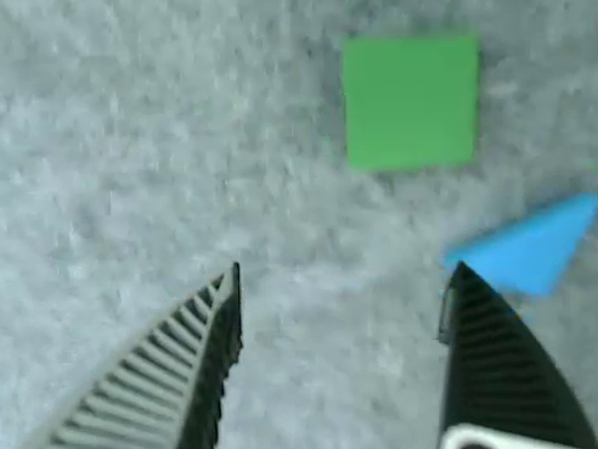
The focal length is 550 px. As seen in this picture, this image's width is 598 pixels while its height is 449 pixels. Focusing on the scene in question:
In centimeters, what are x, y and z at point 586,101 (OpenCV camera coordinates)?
(8.1, -3.5, 15.7)

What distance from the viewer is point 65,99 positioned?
150 mm

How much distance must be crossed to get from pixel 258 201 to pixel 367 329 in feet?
0.190

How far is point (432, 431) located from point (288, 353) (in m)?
0.068

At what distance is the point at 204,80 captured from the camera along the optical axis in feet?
0.479

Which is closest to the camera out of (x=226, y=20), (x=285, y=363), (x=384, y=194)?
(x=226, y=20)

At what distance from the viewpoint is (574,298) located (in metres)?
0.186

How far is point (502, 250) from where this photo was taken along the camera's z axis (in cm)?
16.4

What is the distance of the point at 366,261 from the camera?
172mm

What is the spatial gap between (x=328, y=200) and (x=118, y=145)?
2.42 inches

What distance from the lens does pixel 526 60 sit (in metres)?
0.150

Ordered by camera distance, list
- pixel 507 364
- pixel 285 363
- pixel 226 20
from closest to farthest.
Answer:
pixel 507 364 → pixel 226 20 → pixel 285 363

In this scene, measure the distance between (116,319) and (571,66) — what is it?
0.154 metres

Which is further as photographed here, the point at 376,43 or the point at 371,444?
the point at 371,444

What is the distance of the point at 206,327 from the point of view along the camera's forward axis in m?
0.099

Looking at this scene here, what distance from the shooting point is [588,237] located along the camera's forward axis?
0.176m

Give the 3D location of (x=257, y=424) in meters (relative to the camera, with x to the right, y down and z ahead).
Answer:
(-0.015, 0.071, 0.199)

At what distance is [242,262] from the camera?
0.170 meters

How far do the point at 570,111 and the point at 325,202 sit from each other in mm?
74

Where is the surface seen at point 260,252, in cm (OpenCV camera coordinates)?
(-1.2, 0.9, 16.8)

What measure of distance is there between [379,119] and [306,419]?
0.366ft

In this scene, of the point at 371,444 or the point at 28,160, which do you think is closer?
the point at 28,160

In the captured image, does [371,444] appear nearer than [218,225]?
No
